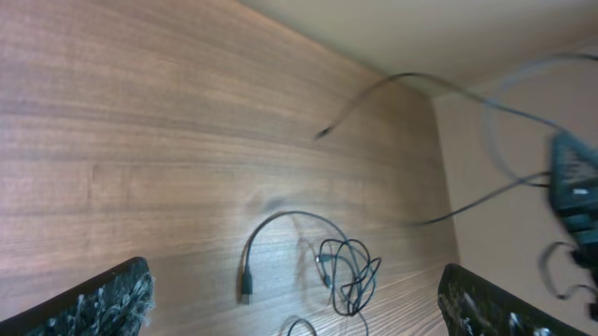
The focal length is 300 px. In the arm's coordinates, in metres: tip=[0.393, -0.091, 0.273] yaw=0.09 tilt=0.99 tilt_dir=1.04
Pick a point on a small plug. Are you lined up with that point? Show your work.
Small plug: at (246, 278)
Going straight down, the gripper lands at: (106, 262)
Offset right in the image ~ 0.166 m
Offset up in the image ~ -0.019 m
Image right, in the arm's axes = (cos(yaw), sin(yaw)) = (cos(0.09), sin(0.09)) = (0.996, 0.090)
Image up, in the arm's axes = (-sin(yaw), cos(yaw)) = (-0.090, 0.996)
Move = offset right * image right + offset up * image up = 0.166 * (0.996, 0.090) + (-0.019) * (-0.090, 0.996) = (0.167, -0.004) m
New position = tip + move = (0.393, -0.091) + (0.167, -0.004) = (0.560, -0.095) m
Length of the move = sqrt(0.167**2 + (-0.004)**2) = 0.167 m
Lined up (within 0.02 m)? 0.167 >= 0.02, so no
